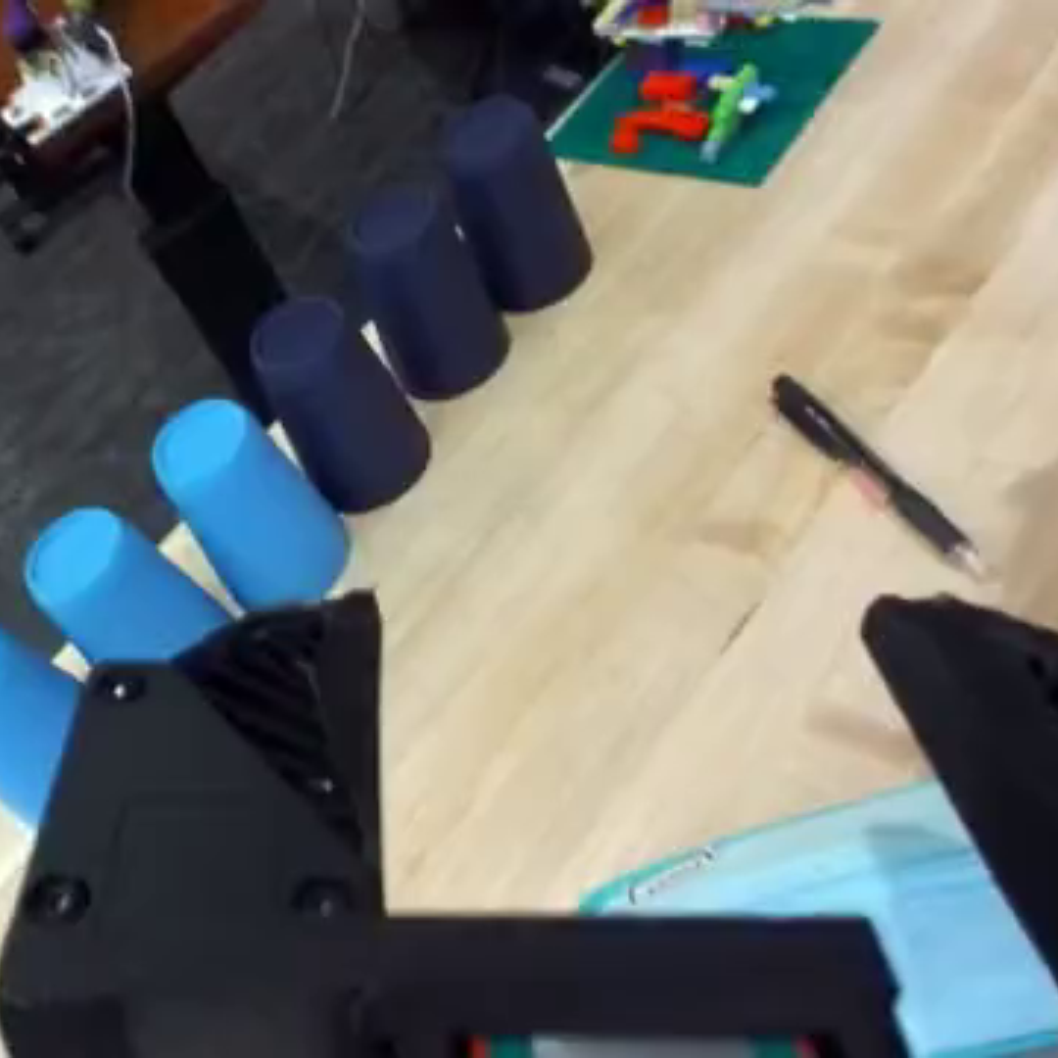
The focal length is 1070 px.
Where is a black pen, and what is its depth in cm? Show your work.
Position in the image: (806, 412)
Edges: (774, 384), (984, 577)
Size in pixels = √((984 − 774)² + (577 − 384)²) = 285 px
Real size ≈ 13.5 cm
Depth = focal length × real size ÷ size in pixels = 1070 × 13.5 ÷ 285 = 50.7 cm
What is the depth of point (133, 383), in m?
2.259
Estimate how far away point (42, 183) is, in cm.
281.7
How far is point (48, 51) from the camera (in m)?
1.303
